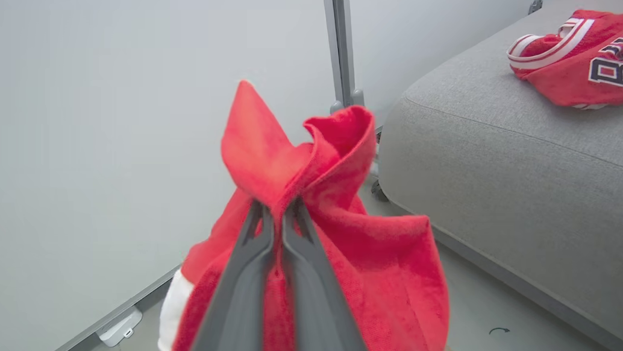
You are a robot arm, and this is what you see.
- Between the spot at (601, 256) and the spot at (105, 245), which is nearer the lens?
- The spot at (601, 256)
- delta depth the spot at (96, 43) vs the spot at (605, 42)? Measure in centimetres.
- 6.6 cm
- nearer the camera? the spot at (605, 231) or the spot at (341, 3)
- The spot at (605, 231)
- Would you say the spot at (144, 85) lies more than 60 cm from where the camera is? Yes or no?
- No
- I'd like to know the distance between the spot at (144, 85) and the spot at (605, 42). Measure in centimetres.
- 62.7 cm
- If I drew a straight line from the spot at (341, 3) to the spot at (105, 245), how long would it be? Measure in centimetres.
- 71.9 cm
